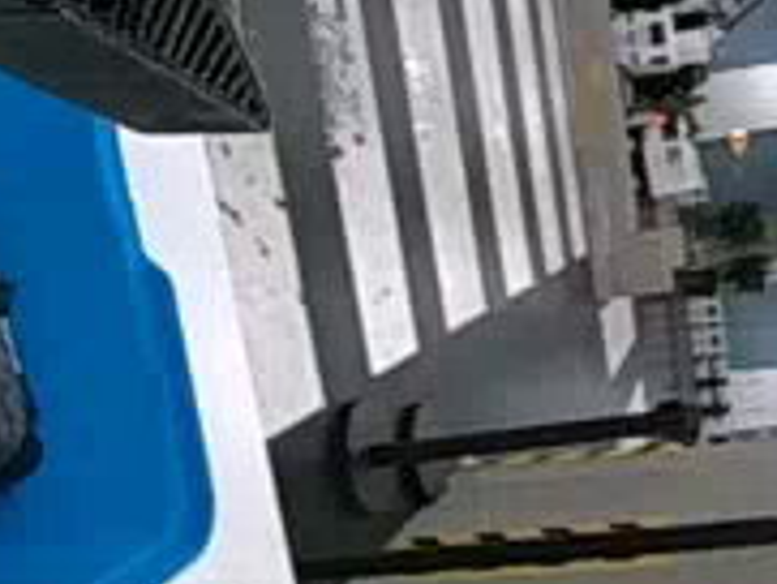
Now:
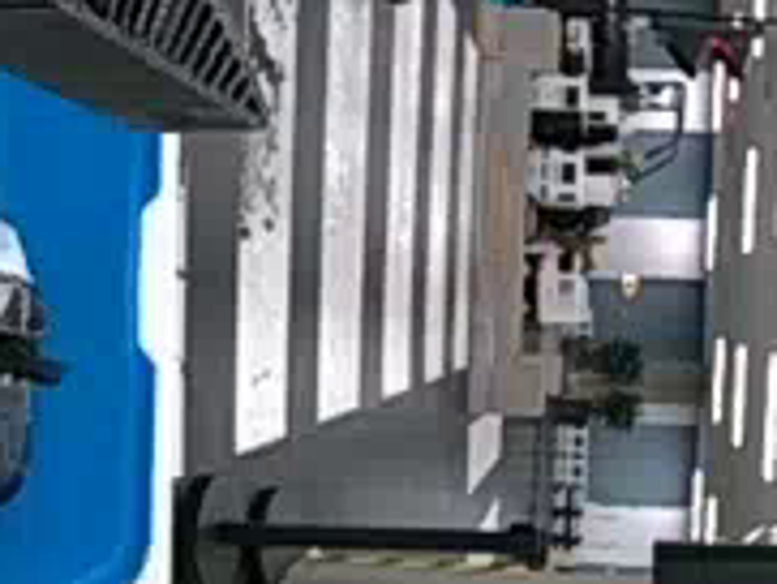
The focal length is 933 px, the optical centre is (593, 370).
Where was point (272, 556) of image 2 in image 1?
[428, 470]
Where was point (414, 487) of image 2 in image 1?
[555, 381]
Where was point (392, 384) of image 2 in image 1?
[515, 282]
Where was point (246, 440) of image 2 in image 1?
[380, 360]
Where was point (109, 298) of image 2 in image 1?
[88, 194]
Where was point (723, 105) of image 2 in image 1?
out of view
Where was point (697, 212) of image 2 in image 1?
out of view
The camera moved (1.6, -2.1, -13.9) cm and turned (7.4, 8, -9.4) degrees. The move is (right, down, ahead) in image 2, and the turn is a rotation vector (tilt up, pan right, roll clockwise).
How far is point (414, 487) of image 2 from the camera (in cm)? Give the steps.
In image 1: (555, 381)
Lens distortion: small
Without the rotation = (555, 381) rotated by (-7.4, -8, 9.4) degrees = (411, 486)
Parallax in x = 411 - 414 = -3 px, too small to triangulate
Estimated depth: about 517.6 cm
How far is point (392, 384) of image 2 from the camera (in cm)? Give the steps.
In image 1: (515, 282)
Lens distortion: small
Without the rotation = (515, 282) rotated by (-7.4, -8, 9.4) degrees = (388, 379)
Parallax in y = 379 - 384 = -5 px, too small to triangulate
Estimated depth: about 448.4 cm
